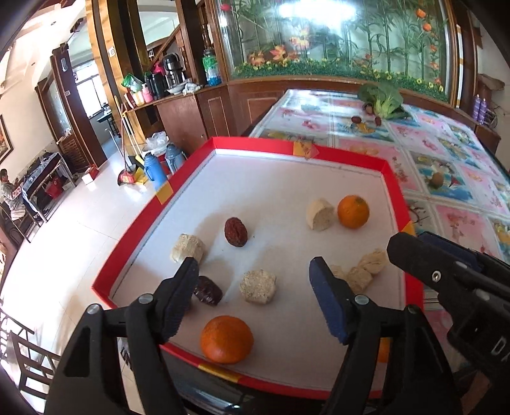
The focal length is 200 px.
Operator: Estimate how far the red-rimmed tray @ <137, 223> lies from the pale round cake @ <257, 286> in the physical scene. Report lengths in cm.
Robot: It's about 13.3 centimeters.
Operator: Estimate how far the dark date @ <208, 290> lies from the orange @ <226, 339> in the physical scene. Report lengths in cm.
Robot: It's about 4.2 centimeters.
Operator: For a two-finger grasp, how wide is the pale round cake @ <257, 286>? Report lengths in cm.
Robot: Close to 2.7 centimeters.
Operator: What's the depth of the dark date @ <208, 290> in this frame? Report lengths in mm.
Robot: Estimated at 127 millimeters.
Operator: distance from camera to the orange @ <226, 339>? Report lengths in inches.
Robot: 3.6 inches from the camera.
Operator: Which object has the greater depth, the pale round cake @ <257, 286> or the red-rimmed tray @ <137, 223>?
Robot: The red-rimmed tray, I'd say.
